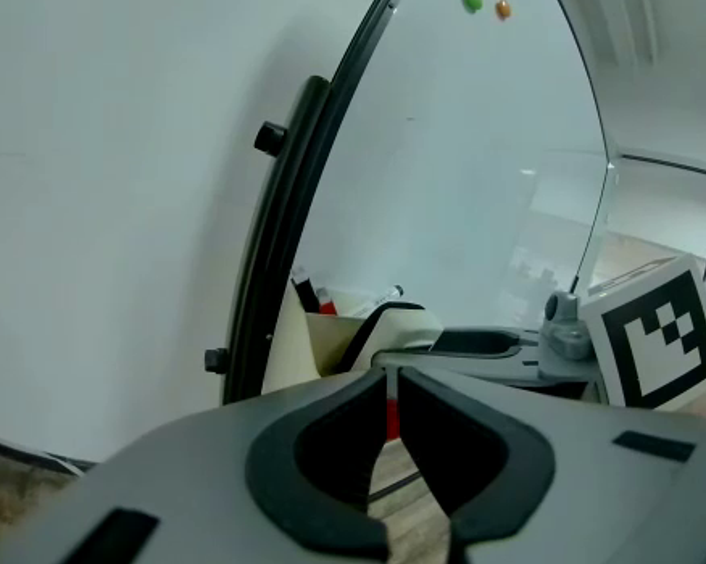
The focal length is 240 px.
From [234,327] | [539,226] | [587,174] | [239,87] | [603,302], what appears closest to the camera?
[603,302]

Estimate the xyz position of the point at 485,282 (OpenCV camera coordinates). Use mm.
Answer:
(230, 5, 385)

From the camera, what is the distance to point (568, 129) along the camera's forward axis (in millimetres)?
375

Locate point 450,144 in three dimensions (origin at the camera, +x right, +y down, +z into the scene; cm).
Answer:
(11.0, -15.9, 23.8)

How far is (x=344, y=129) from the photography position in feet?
0.605

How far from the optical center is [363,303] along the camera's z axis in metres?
0.252

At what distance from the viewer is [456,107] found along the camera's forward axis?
0.222m

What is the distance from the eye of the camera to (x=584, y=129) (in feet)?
1.401

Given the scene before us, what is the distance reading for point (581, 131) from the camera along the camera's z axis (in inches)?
16.43

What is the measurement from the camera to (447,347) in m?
0.183

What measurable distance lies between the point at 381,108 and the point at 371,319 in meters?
0.187

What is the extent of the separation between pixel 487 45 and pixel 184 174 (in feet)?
1.251

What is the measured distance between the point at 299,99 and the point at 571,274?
111.0 centimetres

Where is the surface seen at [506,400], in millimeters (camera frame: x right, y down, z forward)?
(50, 42, 69)

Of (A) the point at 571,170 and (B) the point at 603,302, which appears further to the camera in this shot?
(A) the point at 571,170

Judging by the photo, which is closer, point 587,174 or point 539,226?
point 539,226

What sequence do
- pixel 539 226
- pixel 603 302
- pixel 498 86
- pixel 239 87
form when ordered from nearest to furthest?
pixel 603 302
pixel 239 87
pixel 498 86
pixel 539 226

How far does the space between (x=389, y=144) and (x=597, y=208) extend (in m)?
1.173

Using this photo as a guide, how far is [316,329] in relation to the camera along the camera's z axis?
183mm

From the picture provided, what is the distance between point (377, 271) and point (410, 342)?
112 mm

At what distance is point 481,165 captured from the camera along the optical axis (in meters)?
0.274

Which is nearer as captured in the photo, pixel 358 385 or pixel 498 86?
pixel 358 385

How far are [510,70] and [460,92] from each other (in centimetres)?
13.9
